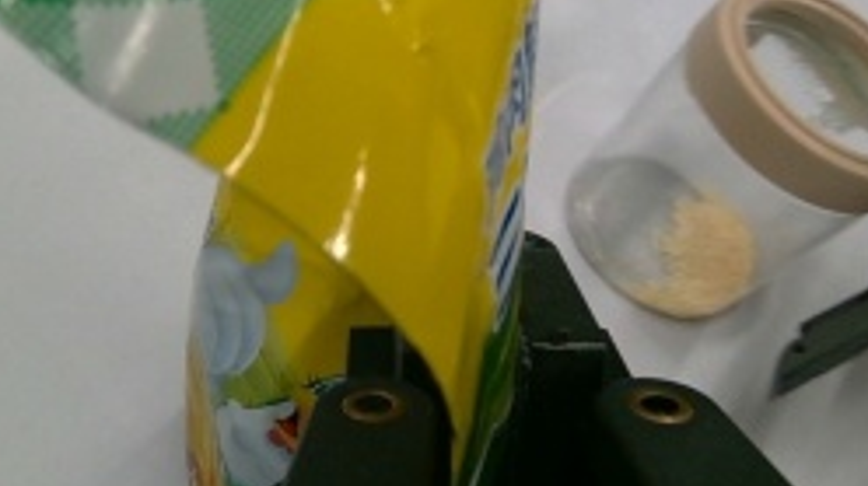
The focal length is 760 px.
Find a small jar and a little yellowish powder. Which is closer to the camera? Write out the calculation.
Small jar: at (775, 138), depth ≈ 20.6 cm
Little yellowish powder: at (708, 253), depth ≈ 24.8 cm
Compare the depths: 20.6 < 24.8
Closer to the camera: small jar
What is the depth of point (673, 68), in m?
0.237
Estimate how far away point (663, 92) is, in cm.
24.1
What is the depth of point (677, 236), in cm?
25.0
